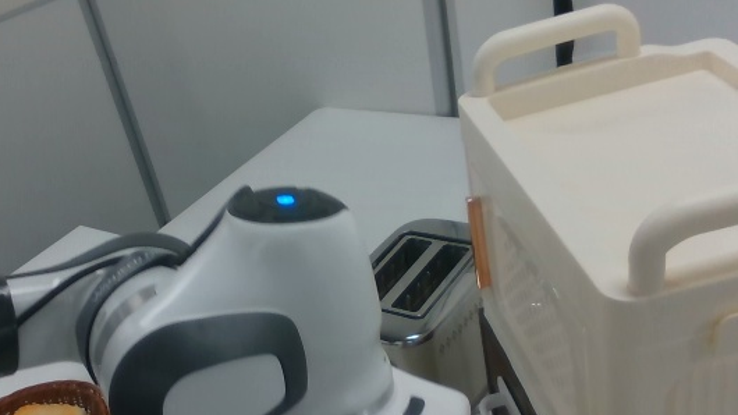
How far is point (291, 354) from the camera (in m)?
0.476
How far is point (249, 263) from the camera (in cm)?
46.7
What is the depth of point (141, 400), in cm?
45.2
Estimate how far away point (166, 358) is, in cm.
44.9
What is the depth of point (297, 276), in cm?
47.0
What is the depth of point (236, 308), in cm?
46.6
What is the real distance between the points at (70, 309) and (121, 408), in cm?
11.0
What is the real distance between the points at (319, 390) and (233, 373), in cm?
7.0
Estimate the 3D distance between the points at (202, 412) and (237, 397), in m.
0.021
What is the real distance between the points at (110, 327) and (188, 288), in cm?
5.3
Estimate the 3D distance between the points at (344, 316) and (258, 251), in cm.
6.5
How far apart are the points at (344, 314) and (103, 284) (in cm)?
15.3
